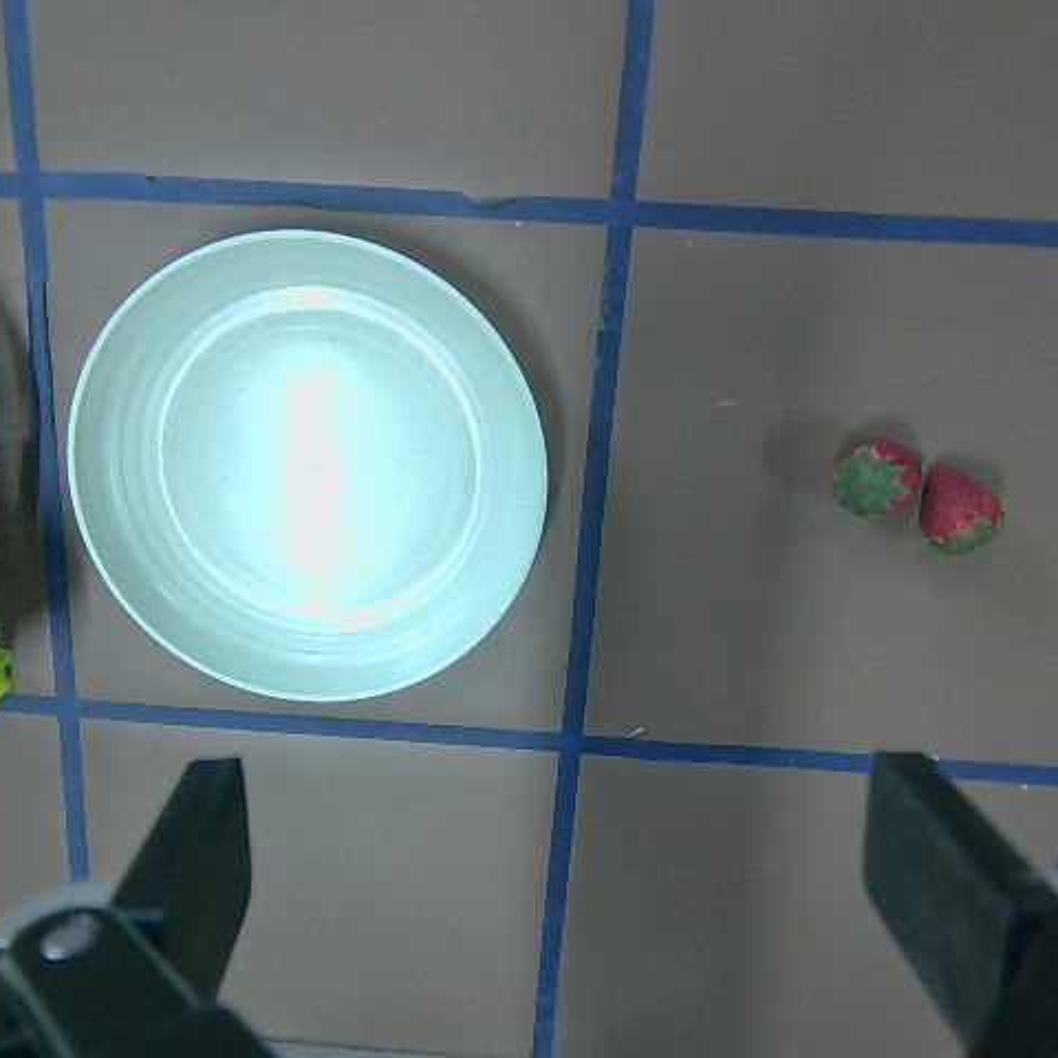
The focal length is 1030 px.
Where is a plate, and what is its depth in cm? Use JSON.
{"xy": [309, 450], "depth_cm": 43.4}
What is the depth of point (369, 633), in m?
0.45
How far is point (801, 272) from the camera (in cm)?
41.0
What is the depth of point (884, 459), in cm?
40.6
